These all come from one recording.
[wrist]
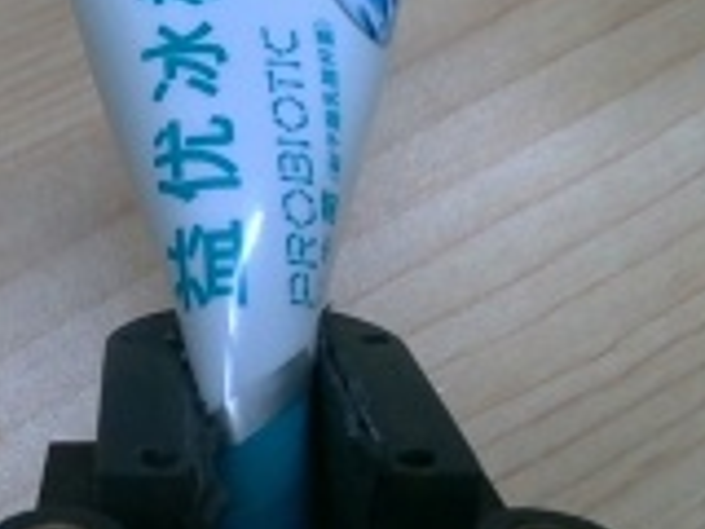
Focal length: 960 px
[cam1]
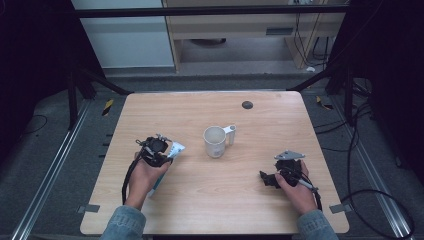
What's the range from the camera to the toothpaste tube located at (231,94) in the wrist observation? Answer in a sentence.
Along the camera's viewing axis, the toothpaste tube located at (231,94) in the wrist observation is 3 in out.

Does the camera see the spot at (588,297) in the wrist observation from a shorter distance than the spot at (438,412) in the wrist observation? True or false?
false

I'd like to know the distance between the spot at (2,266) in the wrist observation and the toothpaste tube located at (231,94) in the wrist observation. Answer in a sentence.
The segment joining the spot at (2,266) in the wrist observation and the toothpaste tube located at (231,94) in the wrist observation has a length of 3 in.

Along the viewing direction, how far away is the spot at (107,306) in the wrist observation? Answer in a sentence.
The spot at (107,306) in the wrist observation is at a depth of 6 in.

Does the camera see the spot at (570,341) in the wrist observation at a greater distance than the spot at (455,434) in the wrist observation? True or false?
true

